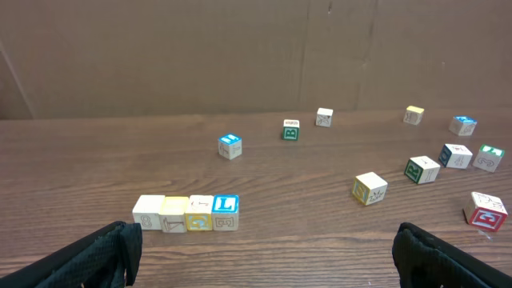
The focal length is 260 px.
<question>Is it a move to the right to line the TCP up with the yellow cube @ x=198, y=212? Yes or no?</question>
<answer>no</answer>
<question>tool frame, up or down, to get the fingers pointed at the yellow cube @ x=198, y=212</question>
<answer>down</answer>
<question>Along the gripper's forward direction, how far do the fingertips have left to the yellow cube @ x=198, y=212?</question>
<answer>0.160 m</answer>
